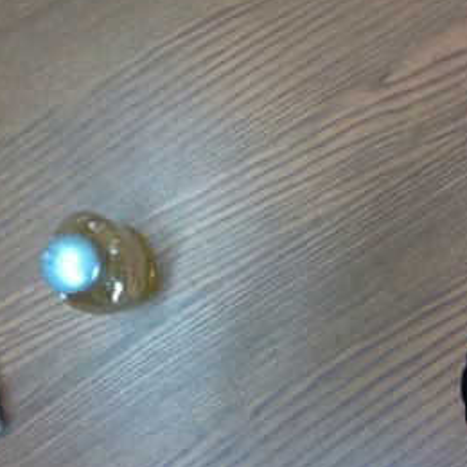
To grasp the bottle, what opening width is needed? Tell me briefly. About 6.3 cm, judging by the image.
